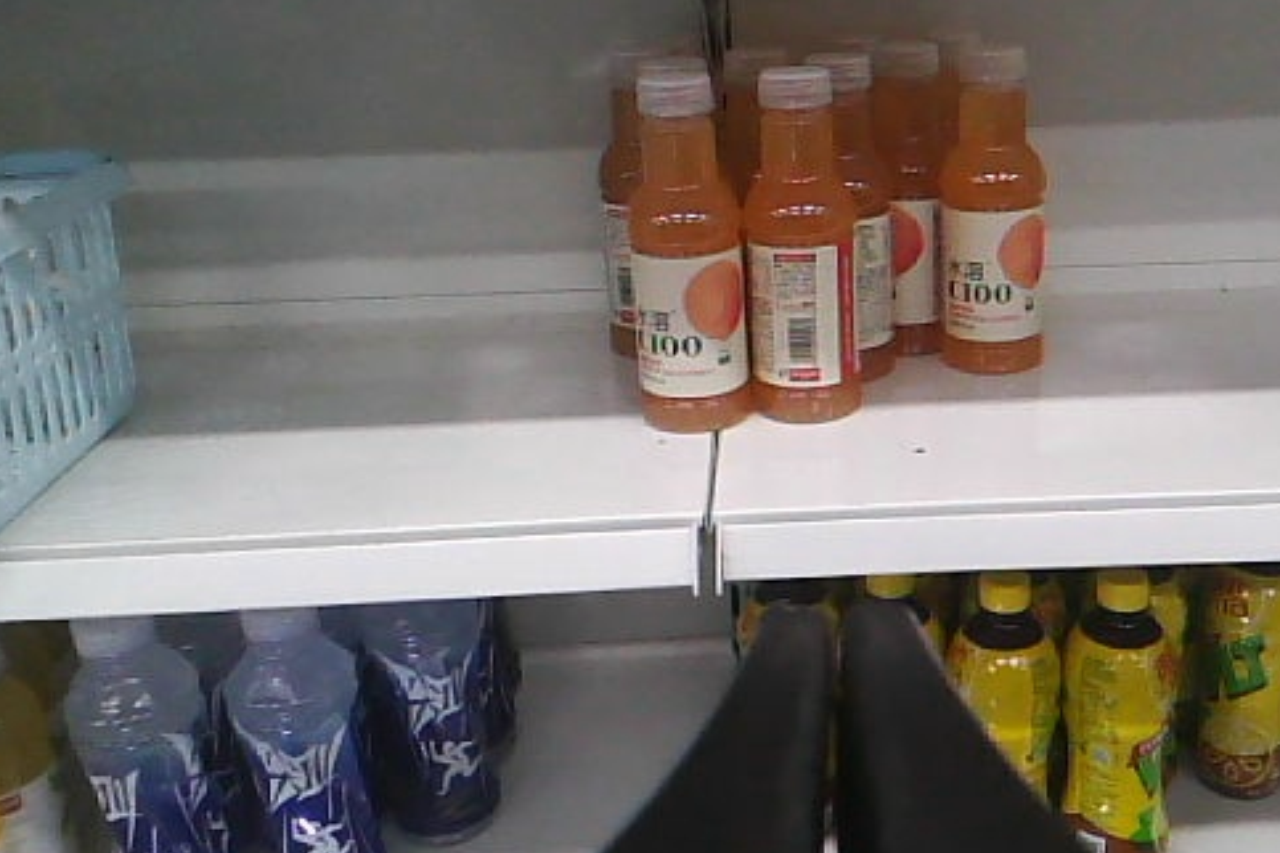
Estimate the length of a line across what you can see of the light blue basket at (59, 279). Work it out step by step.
True size: about 18.5 cm
Edges: (59, 154), (59, 472)
Size in pixels = 472 - 154 = 318 px
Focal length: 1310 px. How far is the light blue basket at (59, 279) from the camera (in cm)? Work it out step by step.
Depth = focal length * true size / size in pixels = 1310 * 18.5 / 318 = 76.2 cm
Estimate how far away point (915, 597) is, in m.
0.786
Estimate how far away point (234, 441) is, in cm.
75.2
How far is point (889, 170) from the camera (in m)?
0.810
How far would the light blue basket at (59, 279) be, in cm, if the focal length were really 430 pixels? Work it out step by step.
Depth = focal length * true size / size in pixels = 430 * 18.5 / 318 = 25.0 cm
